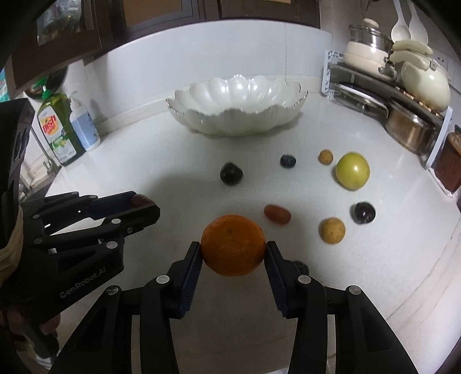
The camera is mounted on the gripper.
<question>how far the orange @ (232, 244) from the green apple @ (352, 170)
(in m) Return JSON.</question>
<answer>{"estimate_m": 0.172}</answer>
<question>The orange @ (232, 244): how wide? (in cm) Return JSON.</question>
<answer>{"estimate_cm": 4.1}</answer>
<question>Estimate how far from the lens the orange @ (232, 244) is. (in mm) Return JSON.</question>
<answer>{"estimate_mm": 104}</answer>
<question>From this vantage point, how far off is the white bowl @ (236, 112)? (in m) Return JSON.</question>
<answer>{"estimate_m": 0.223}</answer>
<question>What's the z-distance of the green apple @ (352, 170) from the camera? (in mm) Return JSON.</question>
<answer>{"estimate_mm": 177}</answer>
